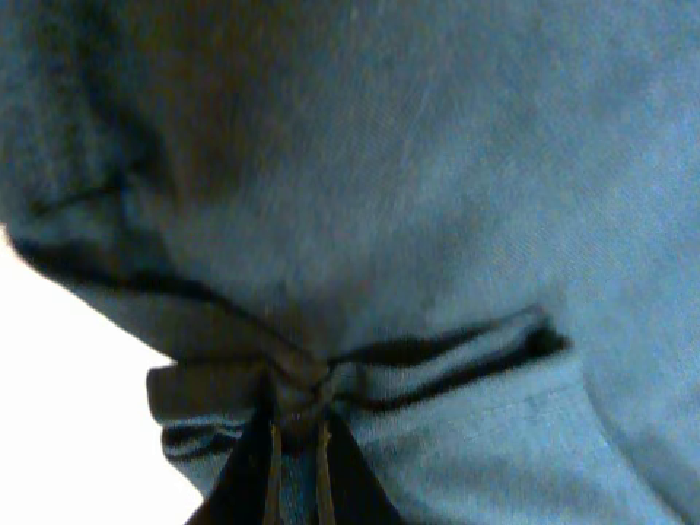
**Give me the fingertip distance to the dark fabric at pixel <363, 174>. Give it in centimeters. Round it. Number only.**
5

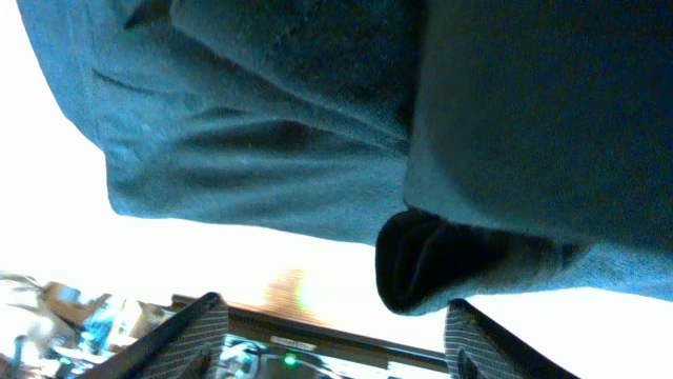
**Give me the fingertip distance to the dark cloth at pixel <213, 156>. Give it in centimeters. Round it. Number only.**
10

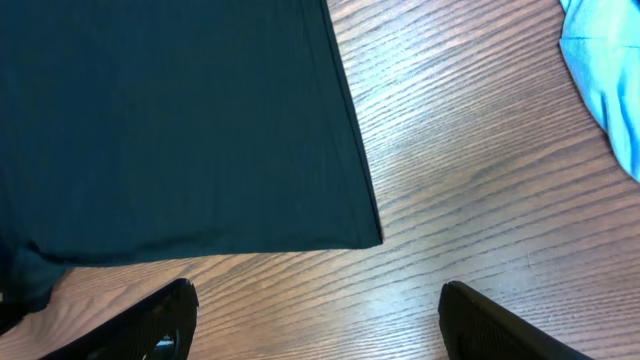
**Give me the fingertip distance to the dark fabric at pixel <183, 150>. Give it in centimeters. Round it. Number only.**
28

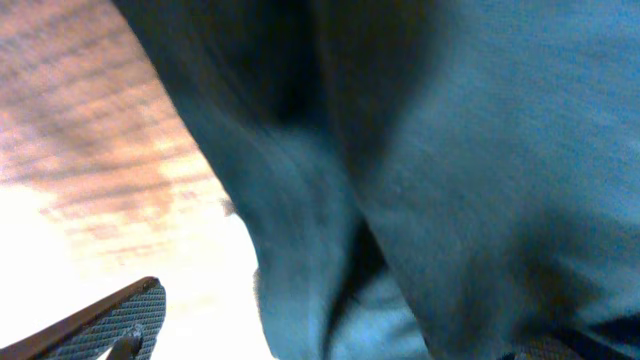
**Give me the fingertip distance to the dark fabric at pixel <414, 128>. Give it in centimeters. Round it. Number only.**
6

